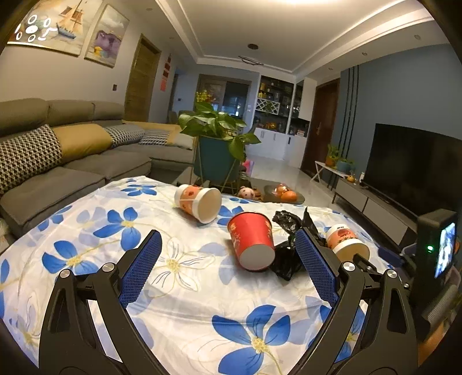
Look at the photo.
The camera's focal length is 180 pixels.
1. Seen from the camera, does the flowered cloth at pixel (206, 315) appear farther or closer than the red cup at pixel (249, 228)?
Closer
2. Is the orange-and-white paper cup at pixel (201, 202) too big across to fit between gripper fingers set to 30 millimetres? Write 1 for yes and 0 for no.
1
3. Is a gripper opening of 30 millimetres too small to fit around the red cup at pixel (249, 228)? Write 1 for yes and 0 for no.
1
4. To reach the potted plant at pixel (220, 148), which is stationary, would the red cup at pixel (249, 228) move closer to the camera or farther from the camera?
Farther
